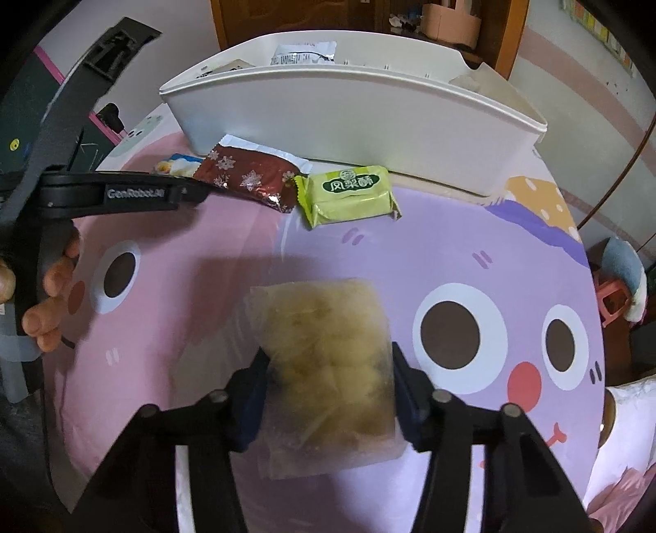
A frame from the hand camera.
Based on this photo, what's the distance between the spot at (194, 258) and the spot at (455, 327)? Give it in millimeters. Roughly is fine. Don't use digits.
One hundred seventy-three millimetres.
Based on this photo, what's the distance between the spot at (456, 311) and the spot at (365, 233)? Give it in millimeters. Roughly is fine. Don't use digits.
Seventy-seven millimetres.
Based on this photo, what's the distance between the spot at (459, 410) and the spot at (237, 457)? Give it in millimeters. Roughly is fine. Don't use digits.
One hundred ten millimetres.
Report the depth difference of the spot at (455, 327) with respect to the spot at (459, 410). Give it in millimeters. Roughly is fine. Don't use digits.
Sixty-five millimetres.
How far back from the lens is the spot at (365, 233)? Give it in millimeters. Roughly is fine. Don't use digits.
One hundred sixty-one millimetres.
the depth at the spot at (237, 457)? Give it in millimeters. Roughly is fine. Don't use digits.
One hundred three millimetres.
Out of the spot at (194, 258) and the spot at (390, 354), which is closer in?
The spot at (390, 354).
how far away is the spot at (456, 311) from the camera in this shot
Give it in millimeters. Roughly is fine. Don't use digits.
One hundred thirty-six millimetres.
